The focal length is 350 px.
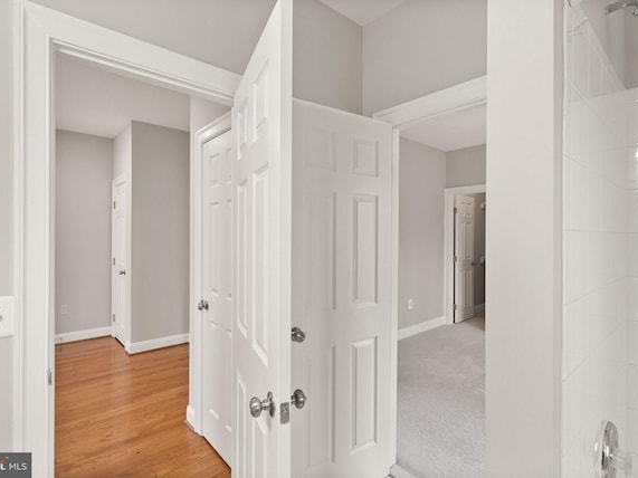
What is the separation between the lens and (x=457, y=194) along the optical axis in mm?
5383

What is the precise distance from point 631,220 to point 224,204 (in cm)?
193

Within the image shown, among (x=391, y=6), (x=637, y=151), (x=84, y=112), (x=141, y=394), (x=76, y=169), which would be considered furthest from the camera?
(x=76, y=169)

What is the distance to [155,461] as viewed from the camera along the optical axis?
2.06m

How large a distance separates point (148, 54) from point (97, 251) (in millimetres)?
4090

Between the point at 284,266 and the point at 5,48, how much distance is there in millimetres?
1120

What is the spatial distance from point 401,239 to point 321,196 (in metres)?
3.15

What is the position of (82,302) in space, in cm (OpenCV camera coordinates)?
(-307, 82, 442)

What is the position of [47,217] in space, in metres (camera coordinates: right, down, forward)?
(-0.90, -0.07, 1.12)

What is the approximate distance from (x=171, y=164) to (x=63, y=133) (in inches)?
54.5

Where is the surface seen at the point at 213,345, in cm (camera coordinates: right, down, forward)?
(-69, 70, 226)

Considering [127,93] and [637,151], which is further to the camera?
[127,93]

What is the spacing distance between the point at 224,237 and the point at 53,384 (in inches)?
43.3

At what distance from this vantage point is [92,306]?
4.49 metres

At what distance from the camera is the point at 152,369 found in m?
3.50

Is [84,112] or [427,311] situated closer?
[84,112]

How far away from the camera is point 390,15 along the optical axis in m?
2.04

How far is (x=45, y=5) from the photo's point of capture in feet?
3.69

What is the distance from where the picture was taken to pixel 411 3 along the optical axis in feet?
6.29

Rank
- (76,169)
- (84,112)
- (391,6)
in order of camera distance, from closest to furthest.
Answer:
(391,6) → (84,112) → (76,169)

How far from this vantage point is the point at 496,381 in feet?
2.81

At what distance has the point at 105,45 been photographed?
124 centimetres

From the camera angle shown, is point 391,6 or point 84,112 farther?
point 84,112
